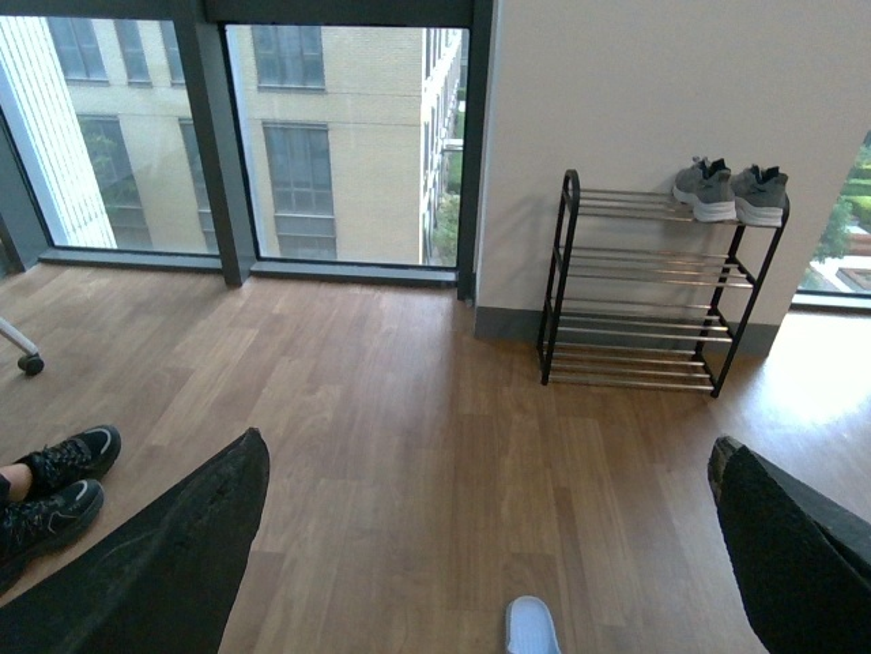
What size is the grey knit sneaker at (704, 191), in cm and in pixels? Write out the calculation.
True size ≈ 13.3 cm
Endpoints: (704, 158), (704, 221)
Apparent size = 221 − 158 = 63 px
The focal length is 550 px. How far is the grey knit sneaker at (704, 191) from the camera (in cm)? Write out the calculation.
Depth = focal length × true size ÷ apparent size = 550 × 13.3 ÷ 63 = 116.1 cm
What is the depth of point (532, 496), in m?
1.018
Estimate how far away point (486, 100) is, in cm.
140.3
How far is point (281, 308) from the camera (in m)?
1.561
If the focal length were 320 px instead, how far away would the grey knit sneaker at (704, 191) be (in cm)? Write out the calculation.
Depth = focal length × true size ÷ apparent size = 320 × 13.3 ÷ 63 = 67.6 cm
